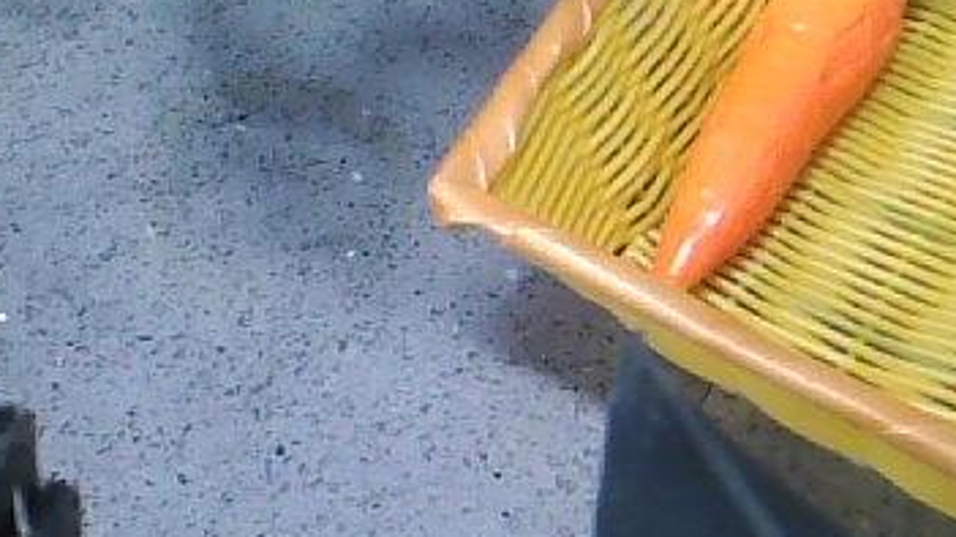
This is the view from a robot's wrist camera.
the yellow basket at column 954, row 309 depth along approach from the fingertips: 23 cm
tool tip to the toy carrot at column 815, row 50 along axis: 27 cm
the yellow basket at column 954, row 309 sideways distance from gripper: 17 cm right
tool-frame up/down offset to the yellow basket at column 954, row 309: 10 cm down
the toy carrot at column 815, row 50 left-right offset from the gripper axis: 14 cm right
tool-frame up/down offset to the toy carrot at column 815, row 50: 4 cm down
